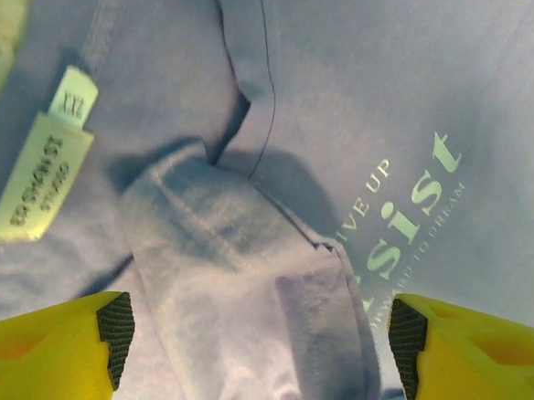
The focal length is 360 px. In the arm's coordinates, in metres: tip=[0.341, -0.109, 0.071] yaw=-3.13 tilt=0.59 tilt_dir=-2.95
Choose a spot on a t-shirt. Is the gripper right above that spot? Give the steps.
T-shirt: pixel (392, 78)
Going straight down, the gripper lands at: (197, 244)
Gap right in the image ≈ 0.116 m
Gap up in the image ≈ 0.049 m
Image right, in the arm's axes = (cos(yaw), sin(yaw)) = (cos(-3.13), sin(-3.13)) = (-1.000, -0.012)
Image up, in the arm's axes = (-sin(yaw), cos(yaw)) = (0.012, -1.000)
Move = gap right × image right + gap up × image up = 0.116 × (-1.000, -0.012) + 0.049 × (0.012, -1.000) = (-0.115, -0.050) m
Goal = tip + move = (0.341, -0.109) + (-0.115, -0.050) = (0.226, -0.159) m
Length of the move = √((-0.115)² + (-0.050)²) = 0.125 m
Lined up (within 0.02 m)? 0.125 ≥ 0.02, so no
